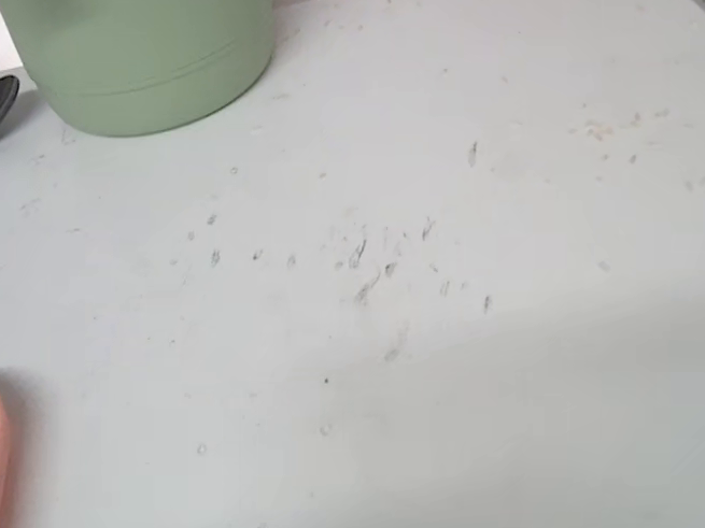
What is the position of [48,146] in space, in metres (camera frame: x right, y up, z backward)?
(-0.162, 0.058, -0.381)

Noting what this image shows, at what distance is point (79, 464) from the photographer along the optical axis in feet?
0.753

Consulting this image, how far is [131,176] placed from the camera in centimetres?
34.9

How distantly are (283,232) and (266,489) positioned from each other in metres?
0.116

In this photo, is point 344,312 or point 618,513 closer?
point 618,513

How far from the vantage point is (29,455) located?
0.235 meters

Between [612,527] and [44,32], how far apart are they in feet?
1.005

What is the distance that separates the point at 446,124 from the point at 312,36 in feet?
0.418

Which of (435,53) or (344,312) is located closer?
(344,312)

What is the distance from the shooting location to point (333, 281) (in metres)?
0.276

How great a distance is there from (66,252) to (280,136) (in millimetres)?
113

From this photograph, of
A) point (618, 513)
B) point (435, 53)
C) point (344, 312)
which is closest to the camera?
point (618, 513)

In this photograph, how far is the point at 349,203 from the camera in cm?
31.1

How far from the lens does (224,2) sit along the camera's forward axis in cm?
35.6

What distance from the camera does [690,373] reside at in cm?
22.6

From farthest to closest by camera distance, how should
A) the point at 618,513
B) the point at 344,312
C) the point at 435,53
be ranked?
the point at 435,53 > the point at 344,312 > the point at 618,513

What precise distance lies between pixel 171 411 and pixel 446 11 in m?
0.286

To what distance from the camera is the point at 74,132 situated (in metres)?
0.388

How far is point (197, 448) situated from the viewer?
0.749 feet

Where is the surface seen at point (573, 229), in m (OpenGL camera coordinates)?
(0.083, 0.012, -0.281)

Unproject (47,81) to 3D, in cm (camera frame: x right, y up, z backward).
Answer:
(-15.5, 8.6, -36.3)

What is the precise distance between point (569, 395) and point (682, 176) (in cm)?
11.7
